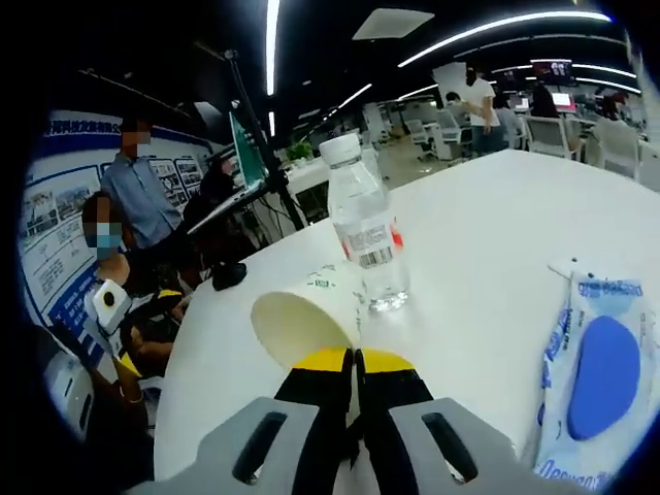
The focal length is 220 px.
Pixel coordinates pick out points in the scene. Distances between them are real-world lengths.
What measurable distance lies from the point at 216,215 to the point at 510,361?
0.709 meters

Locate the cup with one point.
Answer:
[297, 325]

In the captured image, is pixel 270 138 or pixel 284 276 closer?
pixel 284 276

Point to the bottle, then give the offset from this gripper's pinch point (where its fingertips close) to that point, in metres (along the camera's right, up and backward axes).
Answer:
[365,229], offset (-0.001, 0.072, -0.048)

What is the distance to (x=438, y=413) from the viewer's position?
2.09 inches

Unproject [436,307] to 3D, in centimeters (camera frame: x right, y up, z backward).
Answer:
(9.0, -6.2, -21.8)

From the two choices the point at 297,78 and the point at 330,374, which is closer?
the point at 330,374

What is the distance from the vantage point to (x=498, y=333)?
0.525ft

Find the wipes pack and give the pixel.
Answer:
[593,377]

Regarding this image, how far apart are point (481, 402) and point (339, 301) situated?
0.455 feet

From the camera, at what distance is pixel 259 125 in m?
0.652

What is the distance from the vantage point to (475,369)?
5.62 inches

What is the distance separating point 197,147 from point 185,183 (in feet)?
4.589

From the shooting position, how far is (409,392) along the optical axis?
0.226 feet

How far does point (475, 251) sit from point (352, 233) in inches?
7.57

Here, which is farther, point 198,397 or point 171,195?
point 171,195

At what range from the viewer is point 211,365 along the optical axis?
23.8cm

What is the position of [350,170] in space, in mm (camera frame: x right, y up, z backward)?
(-2, 64, -167)

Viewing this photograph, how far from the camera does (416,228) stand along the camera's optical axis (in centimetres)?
37.5

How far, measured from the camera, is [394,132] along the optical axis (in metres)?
4.816
